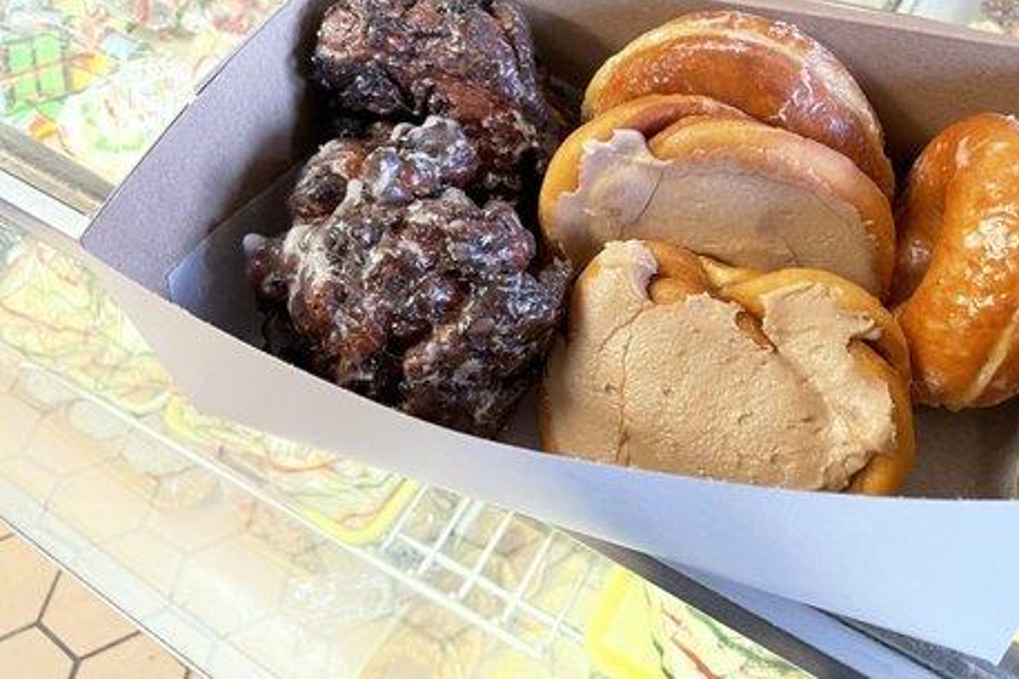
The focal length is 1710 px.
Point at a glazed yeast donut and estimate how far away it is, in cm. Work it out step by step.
Position in the image: (730, 375)
Edge pixels: (552, 348), (908, 406)
Size in the image = √((908 - 552)² + (406 - 348)²) = 361 px
Actual size ≈ 9.4 cm
Depth = focal length · actual size / size in the image = 1710 · 9.4 / 361 = 44.5 cm
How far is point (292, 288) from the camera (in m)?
0.47
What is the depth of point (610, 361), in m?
0.46
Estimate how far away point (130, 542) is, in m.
0.60
